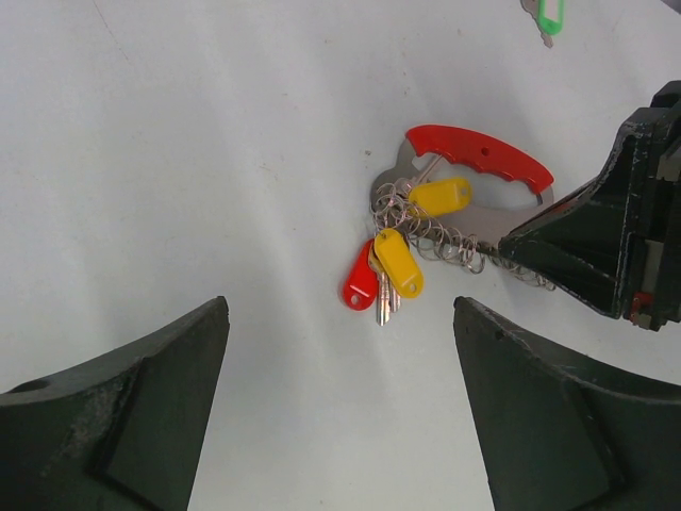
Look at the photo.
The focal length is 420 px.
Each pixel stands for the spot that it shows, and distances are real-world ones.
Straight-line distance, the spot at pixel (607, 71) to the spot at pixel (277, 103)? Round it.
29 cm
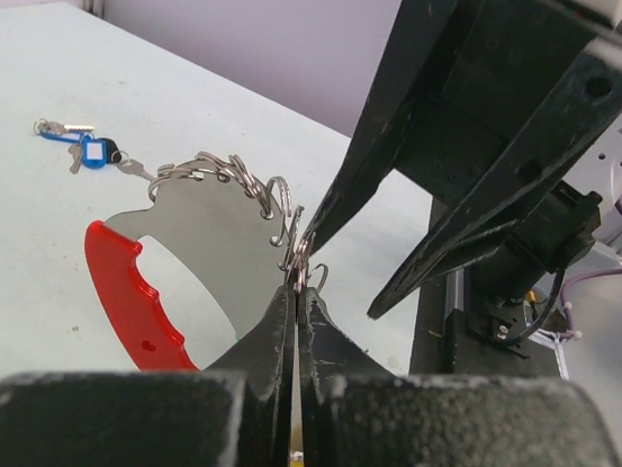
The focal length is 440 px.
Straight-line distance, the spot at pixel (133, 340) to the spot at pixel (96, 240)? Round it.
5 cm
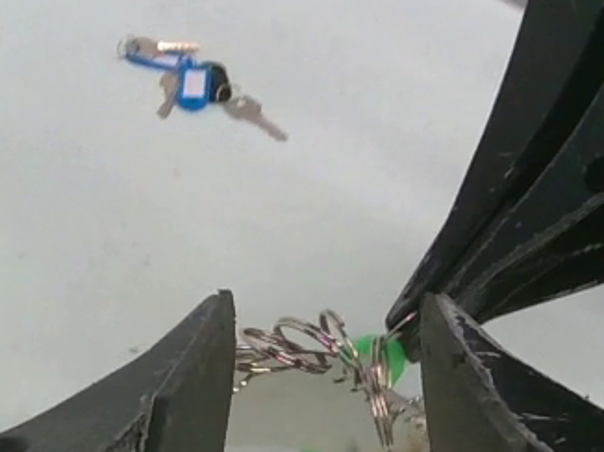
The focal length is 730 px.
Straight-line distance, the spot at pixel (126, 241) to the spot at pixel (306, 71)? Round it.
22 cm
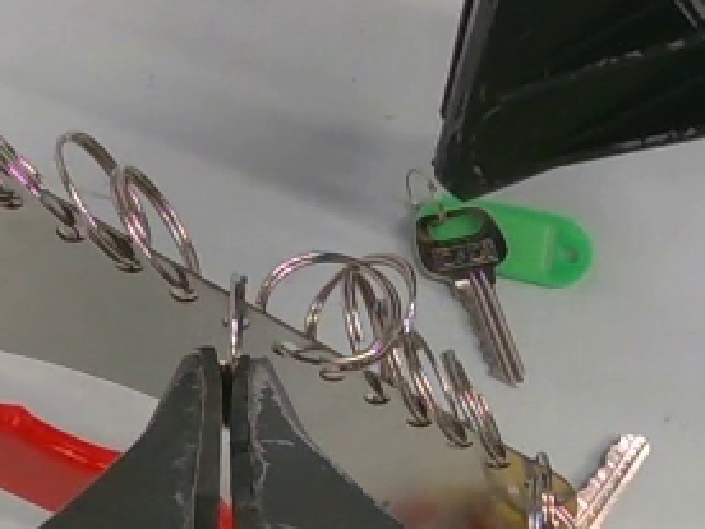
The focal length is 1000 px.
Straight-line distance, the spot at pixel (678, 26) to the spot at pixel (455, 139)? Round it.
6 cm
